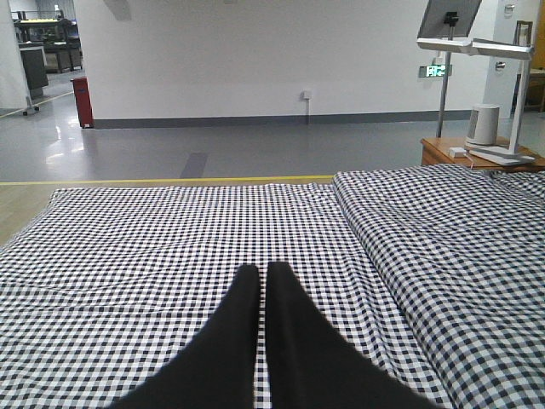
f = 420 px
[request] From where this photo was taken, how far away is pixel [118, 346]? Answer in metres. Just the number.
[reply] 0.763
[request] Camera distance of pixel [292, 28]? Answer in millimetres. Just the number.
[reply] 4288
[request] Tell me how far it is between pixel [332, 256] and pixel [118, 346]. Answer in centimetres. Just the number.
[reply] 53.1
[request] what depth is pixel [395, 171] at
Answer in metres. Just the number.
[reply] 1.480
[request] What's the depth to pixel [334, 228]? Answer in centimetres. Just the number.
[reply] 120.8
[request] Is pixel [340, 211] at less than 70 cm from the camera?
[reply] No
